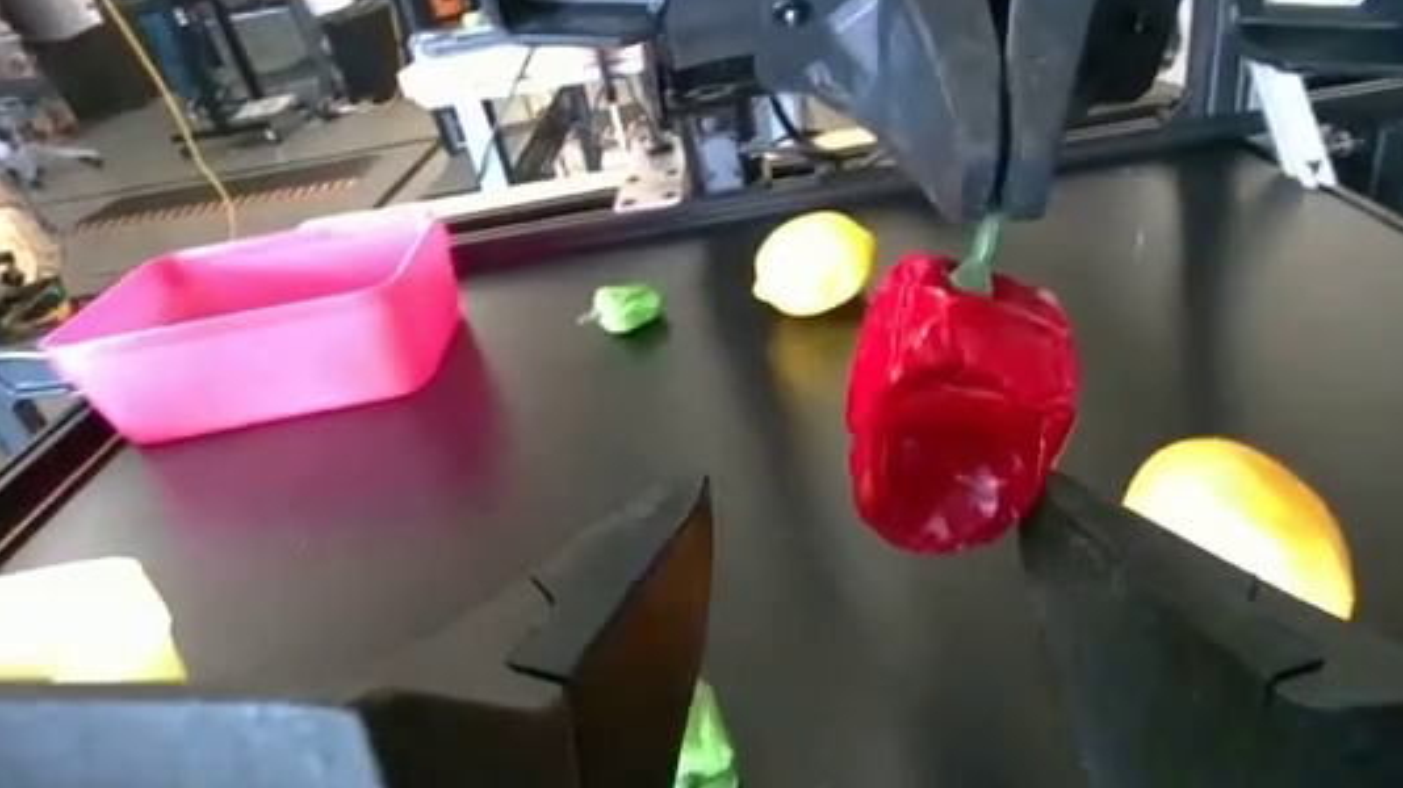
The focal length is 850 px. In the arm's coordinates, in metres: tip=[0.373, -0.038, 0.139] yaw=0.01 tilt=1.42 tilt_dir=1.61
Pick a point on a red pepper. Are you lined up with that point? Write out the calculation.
Red pepper: pixel (965, 403)
Where the gripper would land if lowered vertically: (877, 516)
Offset right in the picture: about 0.011 m
Offset up in the picture: about -0.005 m (as if seen from straight overhead; perspective puts the point's pixel above the landing spot)
Picture right, in the arm's axes = (cos(yaw), sin(yaw)) = (cos(0.01), sin(0.01)) = (1.000, 0.010)
Picture up, in the arm's axes = (-sin(yaw), cos(yaw)) = (-0.010, 1.000)
Move = offset right * picture right + offset up * picture up = 0.011 * (1.000, 0.010) + (-0.005) * (-0.010, 1.000) = (0.011, -0.005) m
New position = tip + move = (0.373, -0.038) + (0.011, -0.005) = (0.384, -0.043) m
Distance to move = sqrt(0.011^2 + (-0.005)^2) = 0.012 m
Lined up (within 0.02 m)? 0.012 < 0.02, so yes
